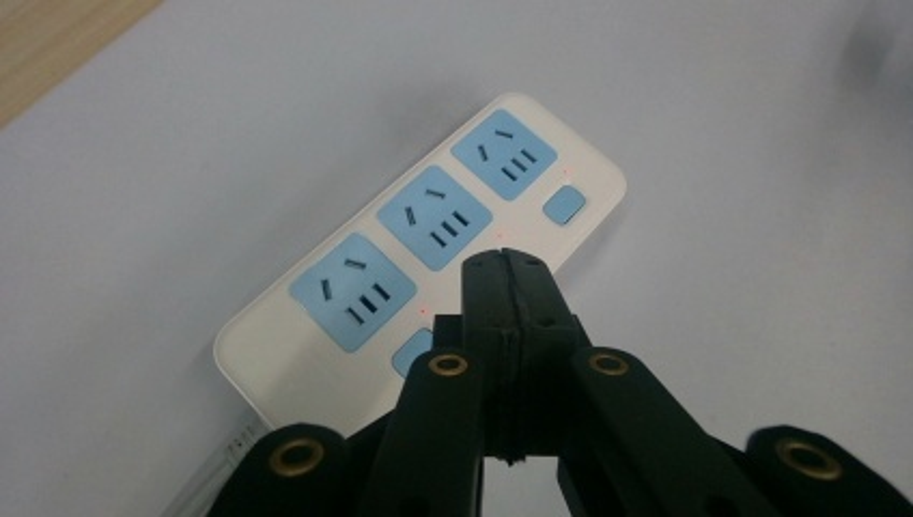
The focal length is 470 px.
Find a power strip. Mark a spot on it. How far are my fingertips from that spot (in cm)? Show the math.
Where the fingertips would meet: at (499, 285), depth ~ 11.2 cm
Power strip: at (515, 188), depth ~ 18.9 cm
Ahead = object depth - fingertip depth = 18.9 - 11.2 = 7.7 cm
Right of the fingertips ~ 1.4 cm
Down from the fingertips ~ -3.5 cm
Distance = sqrt(ahead**2 + right**2 + down**2) = sqrt(7.7**2 + 1.4**2 + (-3.5)**2) = 8.6 cm
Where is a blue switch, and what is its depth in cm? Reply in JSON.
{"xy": [565, 203], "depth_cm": 19.0}
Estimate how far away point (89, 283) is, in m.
0.19
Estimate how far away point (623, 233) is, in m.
0.22
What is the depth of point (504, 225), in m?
0.18
